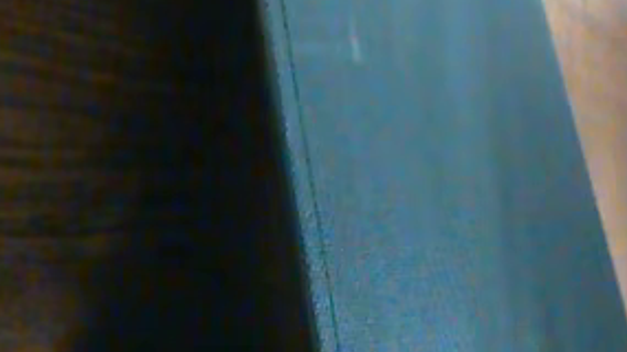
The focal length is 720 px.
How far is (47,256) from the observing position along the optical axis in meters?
0.144

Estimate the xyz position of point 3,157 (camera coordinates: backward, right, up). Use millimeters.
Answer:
(-135, -60, 4)

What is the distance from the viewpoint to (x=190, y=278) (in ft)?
0.590

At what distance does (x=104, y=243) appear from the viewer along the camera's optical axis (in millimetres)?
157

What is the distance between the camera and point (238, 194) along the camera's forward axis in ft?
0.639

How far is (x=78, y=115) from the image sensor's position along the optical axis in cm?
15.0

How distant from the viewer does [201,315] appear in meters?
0.184

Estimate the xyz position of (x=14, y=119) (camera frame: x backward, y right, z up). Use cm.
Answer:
(-13.7, -5.9, 1.1)

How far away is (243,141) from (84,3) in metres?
0.061

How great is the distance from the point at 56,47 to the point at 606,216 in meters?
0.546

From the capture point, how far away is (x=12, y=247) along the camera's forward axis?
0.449 ft

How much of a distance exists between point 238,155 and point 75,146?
0.179 ft

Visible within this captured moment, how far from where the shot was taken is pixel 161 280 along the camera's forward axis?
171mm

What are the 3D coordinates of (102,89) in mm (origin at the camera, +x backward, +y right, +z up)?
(-155, -47, 19)

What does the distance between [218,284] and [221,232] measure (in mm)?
14

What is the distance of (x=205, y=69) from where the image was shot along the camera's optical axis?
0.183 metres
